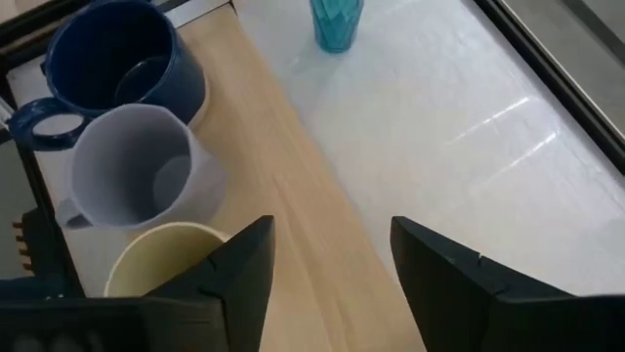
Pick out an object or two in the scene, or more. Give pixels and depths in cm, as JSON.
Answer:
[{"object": "tan cup", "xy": [160, 263], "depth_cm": 18.7}]

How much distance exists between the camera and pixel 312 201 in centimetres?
29.4

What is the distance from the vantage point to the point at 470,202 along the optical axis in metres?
0.437

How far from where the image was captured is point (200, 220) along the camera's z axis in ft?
0.880

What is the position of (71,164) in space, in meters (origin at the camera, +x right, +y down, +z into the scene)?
(-0.160, -0.008, 0.210)

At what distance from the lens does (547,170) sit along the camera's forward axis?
443 millimetres

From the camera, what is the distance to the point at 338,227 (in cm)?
28.7

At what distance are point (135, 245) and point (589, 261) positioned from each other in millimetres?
525

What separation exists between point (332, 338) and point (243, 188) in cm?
15.4

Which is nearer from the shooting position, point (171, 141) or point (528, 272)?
point (171, 141)

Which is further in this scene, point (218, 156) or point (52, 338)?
point (218, 156)

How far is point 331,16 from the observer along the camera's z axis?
41.7cm

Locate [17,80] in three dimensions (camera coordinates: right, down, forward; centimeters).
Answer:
(-47.8, -15.6, 51.2)

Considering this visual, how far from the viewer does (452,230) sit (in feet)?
1.407

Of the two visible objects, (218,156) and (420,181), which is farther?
(420,181)

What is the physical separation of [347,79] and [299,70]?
7.6 centimetres

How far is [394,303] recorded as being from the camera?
0.885 feet

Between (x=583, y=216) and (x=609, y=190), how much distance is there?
0.055 meters
